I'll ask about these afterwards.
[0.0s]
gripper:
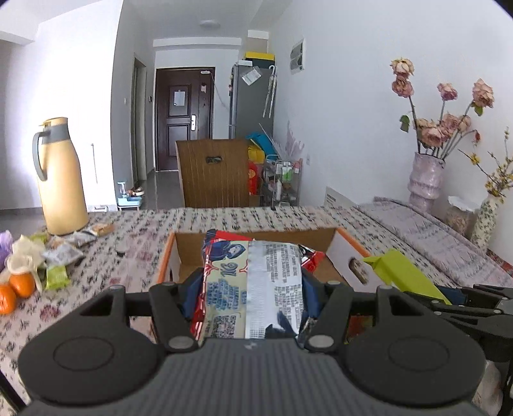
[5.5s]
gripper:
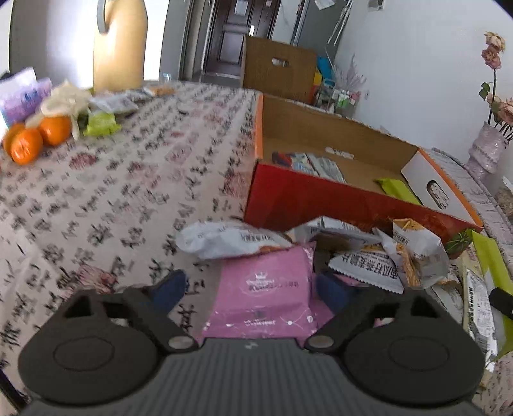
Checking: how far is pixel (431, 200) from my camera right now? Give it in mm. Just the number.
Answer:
325
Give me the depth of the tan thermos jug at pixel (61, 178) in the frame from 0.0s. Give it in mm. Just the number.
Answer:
463
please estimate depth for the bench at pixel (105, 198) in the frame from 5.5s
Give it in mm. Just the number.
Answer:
210
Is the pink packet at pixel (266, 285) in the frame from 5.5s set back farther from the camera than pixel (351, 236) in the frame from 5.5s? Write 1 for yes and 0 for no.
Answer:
0
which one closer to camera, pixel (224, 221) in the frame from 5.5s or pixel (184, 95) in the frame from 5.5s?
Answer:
pixel (224, 221) in the frame from 5.5s
